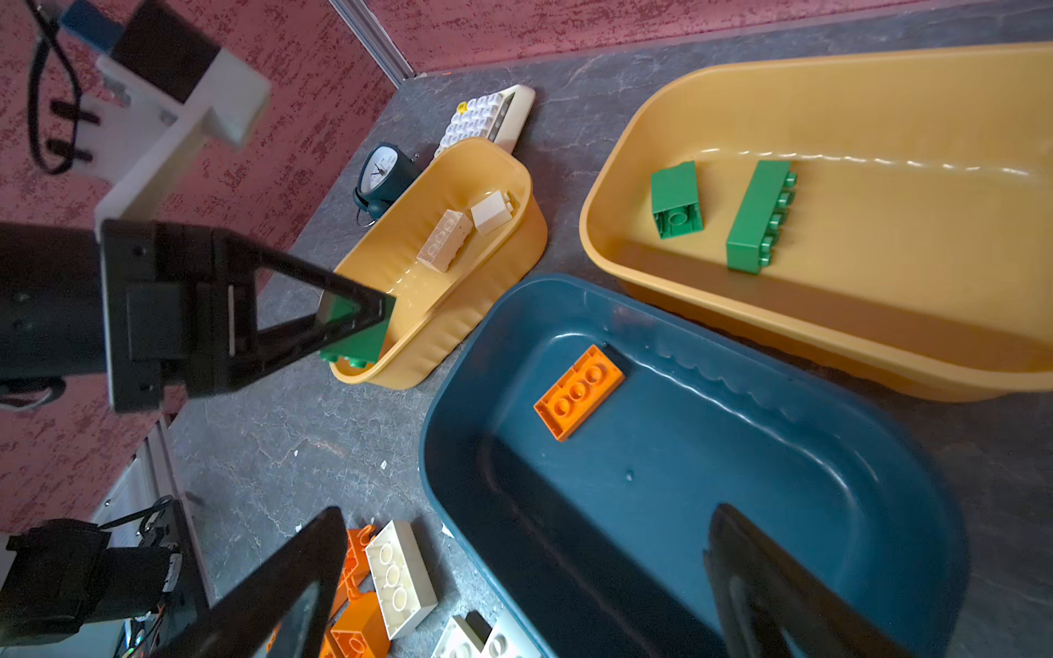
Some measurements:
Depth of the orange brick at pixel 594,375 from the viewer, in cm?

27.1

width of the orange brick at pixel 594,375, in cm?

3.5

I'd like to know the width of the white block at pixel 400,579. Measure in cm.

4.2

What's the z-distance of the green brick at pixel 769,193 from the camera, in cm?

23.8

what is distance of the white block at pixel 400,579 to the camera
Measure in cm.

27.1

